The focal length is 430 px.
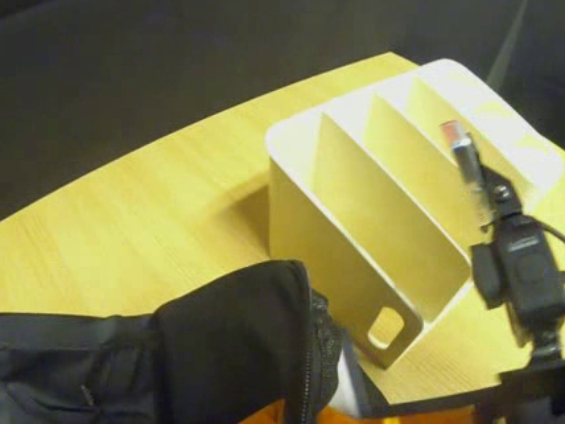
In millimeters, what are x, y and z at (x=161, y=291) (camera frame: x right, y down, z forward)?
(-144, 105, 480)

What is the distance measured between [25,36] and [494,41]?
1.018 metres

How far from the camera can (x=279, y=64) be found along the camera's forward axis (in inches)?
28.12

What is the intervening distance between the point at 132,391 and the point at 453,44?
1025mm

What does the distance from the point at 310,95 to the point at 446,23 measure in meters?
0.403

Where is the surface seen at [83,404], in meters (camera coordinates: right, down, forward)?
(-0.179, 0.191, 0.311)

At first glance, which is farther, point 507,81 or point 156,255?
point 507,81

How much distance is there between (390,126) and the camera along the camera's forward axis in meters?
0.488

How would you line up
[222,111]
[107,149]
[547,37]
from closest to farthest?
[107,149], [222,111], [547,37]

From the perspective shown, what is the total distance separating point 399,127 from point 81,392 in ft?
1.527

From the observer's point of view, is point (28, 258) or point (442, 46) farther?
point (442, 46)

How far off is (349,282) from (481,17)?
0.840 m

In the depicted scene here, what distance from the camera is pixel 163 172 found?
0.618m

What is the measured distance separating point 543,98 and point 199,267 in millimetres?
1209

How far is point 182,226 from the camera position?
1.805ft

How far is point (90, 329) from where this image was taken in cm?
36.6

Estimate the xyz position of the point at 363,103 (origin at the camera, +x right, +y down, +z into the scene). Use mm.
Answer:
(97, -149, 488)

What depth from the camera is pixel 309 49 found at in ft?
2.406

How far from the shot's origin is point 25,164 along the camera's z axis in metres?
0.491

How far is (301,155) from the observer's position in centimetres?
47.3

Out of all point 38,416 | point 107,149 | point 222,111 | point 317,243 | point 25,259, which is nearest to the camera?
point 38,416

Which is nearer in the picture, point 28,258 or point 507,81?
point 28,258

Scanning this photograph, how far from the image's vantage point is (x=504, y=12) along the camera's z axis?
2.653ft
